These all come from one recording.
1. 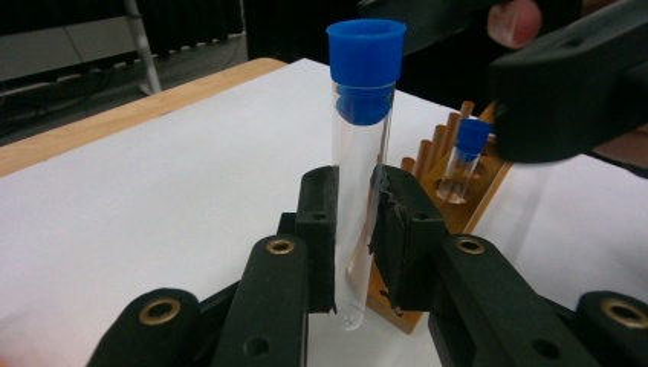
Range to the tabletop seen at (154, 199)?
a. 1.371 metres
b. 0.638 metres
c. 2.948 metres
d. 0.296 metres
d
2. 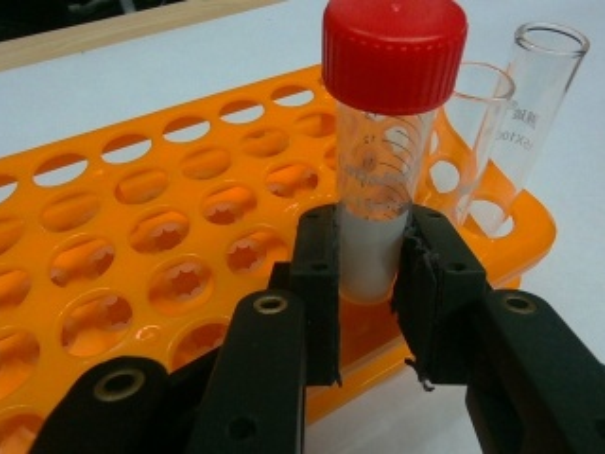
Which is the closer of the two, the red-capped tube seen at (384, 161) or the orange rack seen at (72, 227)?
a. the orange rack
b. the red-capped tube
b
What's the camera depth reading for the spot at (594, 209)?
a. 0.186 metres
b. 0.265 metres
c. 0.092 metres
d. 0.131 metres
a
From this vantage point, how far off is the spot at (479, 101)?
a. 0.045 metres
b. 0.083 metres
b
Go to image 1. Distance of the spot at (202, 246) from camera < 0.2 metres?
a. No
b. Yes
a
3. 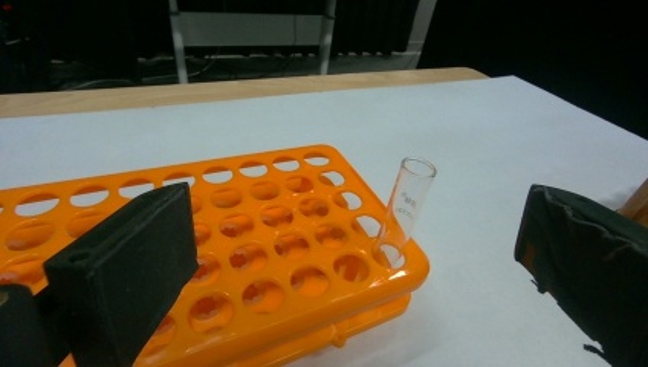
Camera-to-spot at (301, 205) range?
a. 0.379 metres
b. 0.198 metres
b
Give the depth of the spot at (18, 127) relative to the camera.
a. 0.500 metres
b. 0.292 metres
b
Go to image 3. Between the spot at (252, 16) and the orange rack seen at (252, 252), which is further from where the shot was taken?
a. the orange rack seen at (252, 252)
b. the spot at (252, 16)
b
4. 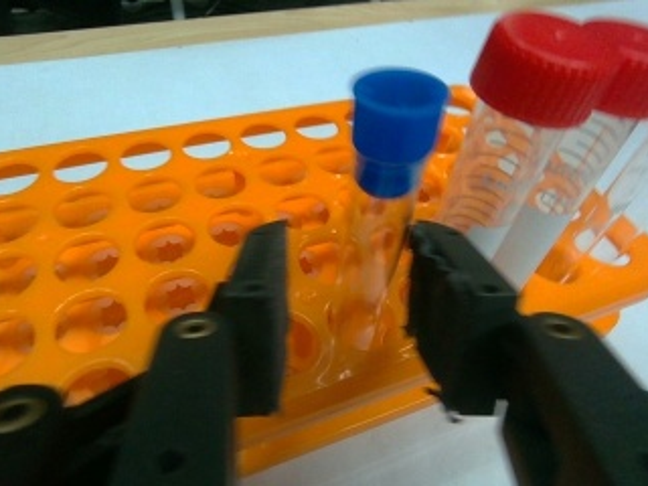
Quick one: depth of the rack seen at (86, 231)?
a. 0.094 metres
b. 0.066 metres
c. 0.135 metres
c
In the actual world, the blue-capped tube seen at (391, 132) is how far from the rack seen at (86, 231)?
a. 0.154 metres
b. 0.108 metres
b
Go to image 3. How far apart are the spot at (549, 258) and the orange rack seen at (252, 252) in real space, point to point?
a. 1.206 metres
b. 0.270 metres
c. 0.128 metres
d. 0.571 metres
c
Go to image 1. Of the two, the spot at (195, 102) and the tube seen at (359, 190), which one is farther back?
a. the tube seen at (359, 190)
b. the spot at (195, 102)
b
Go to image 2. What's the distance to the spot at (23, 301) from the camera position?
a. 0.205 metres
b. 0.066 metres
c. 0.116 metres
c
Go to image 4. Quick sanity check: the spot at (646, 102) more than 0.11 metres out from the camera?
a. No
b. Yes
a
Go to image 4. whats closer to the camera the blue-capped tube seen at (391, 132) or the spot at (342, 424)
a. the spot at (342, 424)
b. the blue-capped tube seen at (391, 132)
b
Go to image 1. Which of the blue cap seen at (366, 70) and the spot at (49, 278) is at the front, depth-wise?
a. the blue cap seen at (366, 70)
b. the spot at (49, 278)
a
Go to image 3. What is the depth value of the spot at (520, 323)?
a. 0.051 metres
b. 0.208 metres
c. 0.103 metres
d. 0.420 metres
b
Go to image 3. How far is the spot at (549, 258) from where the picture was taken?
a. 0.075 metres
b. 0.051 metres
a
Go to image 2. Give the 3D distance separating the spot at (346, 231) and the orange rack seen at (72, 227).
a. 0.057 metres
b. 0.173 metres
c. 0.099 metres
c
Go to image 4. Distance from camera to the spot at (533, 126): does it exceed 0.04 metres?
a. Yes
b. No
a
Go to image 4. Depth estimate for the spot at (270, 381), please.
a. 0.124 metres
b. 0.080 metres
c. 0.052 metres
b
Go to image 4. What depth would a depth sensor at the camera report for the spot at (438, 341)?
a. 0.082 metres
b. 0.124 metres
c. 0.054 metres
a
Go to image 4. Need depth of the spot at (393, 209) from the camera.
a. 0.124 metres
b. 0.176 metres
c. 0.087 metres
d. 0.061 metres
c
